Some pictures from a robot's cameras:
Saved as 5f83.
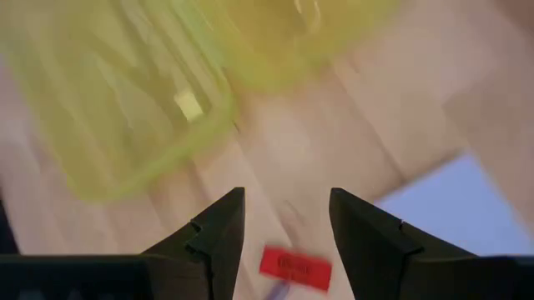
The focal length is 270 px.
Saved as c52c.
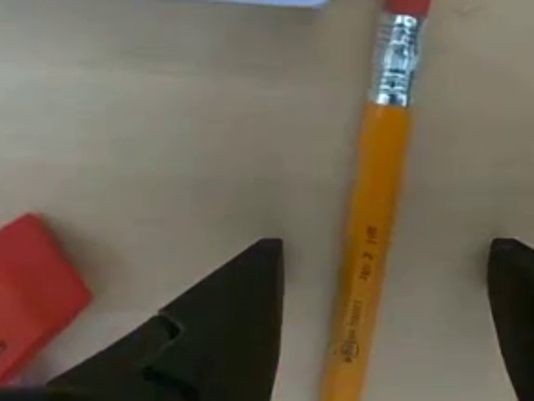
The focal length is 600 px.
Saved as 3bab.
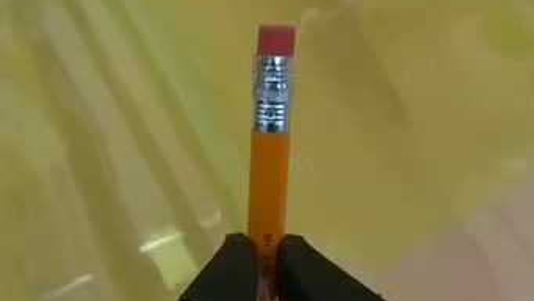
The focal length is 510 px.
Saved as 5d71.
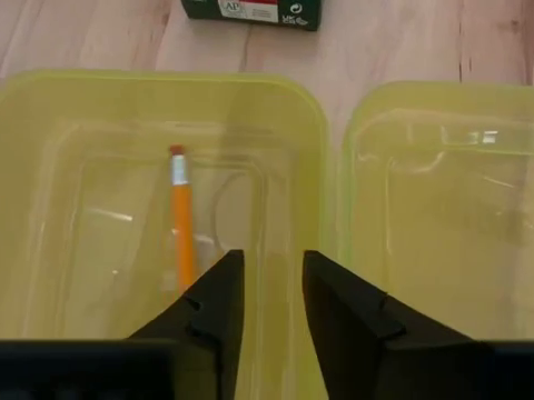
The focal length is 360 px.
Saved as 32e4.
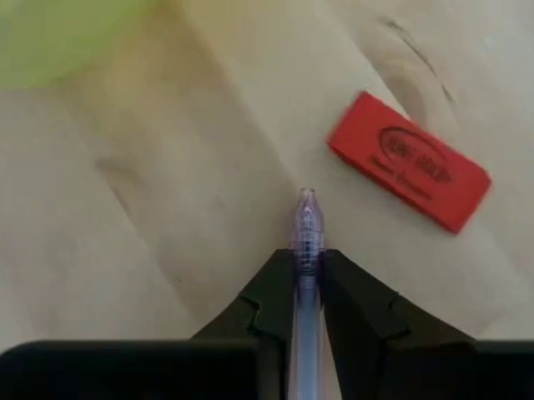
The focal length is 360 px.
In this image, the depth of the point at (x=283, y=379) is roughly 67 mm.
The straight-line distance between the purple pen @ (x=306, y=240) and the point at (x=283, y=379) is 44 mm.
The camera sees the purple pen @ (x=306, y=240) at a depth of 104 mm.
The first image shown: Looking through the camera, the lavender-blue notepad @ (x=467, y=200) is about 178 mm away.
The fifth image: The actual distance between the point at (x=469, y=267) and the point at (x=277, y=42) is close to 93 mm.
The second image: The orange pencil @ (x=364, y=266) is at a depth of 108 mm.
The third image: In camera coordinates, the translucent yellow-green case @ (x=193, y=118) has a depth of 228 mm.
